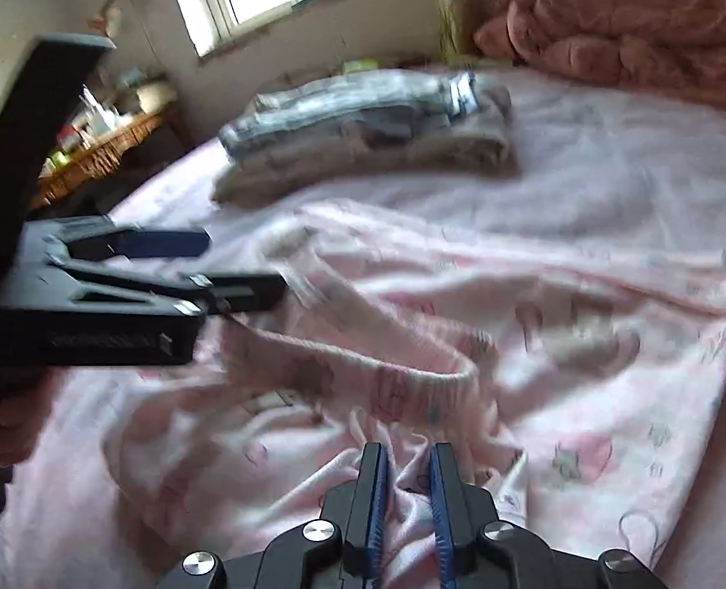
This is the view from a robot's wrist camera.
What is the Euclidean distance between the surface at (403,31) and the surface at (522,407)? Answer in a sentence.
Measured in 3D, the distance from the surface at (403,31) to the surface at (522,407) is 126.6 cm.
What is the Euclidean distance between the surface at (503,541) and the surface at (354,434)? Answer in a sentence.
Measured in 3D, the distance from the surface at (503,541) to the surface at (354,434) is 7.7 cm.
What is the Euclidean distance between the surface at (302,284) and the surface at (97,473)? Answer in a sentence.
Measured in 3D, the distance from the surface at (302,284) to the surface at (97,473) is 17.2 cm.
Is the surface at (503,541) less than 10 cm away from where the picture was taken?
yes
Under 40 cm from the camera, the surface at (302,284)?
yes
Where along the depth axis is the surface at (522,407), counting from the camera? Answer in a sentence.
The depth of the surface at (522,407) is 13.0 cm.
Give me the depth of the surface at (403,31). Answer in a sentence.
Seen from the camera, the surface at (403,31) lies at a depth of 103.9 cm.
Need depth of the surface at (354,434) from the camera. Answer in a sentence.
The surface at (354,434) is at a depth of 13.3 cm.
